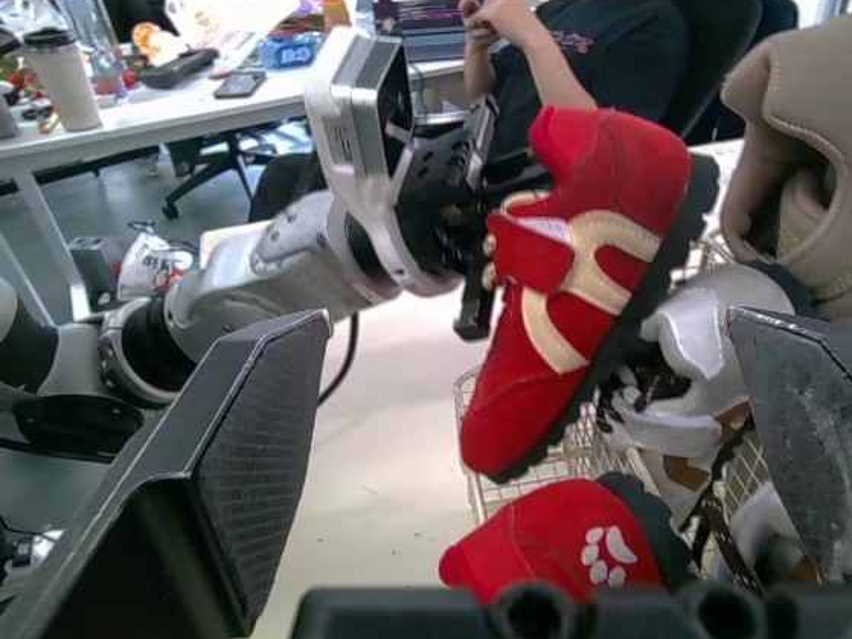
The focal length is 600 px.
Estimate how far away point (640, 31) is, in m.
0.984
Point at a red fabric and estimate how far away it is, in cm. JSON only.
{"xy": [534, 540], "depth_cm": 17.3}
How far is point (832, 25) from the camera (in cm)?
20.7
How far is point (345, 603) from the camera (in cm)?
5.0
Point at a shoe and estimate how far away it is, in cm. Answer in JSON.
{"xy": [587, 253], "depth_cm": 19.8}
